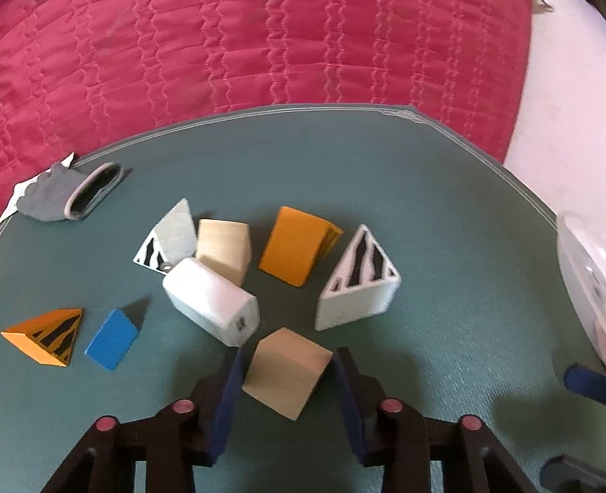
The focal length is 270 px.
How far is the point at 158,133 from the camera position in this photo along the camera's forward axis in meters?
0.348

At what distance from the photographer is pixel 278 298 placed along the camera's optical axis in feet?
0.490

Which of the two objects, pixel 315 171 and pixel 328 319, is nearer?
pixel 328 319

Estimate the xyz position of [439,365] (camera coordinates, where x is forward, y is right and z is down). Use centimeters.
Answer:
(12.1, 7.3, 6.0)

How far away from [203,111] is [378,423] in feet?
1.517

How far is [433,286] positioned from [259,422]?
0.129 m

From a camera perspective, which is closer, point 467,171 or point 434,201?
point 434,201

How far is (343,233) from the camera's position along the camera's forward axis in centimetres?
19.1

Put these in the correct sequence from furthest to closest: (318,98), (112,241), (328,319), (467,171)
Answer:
(318,98)
(467,171)
(112,241)
(328,319)

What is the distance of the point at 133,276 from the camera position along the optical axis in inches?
6.16

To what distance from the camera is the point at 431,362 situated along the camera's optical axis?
123mm

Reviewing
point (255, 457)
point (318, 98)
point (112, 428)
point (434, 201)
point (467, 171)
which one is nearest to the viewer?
point (112, 428)

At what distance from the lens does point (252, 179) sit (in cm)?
24.1

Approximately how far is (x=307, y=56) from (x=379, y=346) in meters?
0.462

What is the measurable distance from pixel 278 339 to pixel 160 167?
0.249 metres

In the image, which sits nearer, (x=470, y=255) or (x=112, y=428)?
(x=112, y=428)

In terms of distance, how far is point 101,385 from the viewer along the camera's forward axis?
102 millimetres

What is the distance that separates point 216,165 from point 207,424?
9.79 inches

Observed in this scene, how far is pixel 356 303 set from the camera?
0.127 metres

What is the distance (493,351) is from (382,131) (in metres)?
0.317

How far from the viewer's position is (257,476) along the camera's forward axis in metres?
0.082

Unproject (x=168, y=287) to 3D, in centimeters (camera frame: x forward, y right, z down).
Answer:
(11.8, -6.4, 1.8)

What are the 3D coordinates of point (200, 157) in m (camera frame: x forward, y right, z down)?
(0.277, -0.111, -0.102)
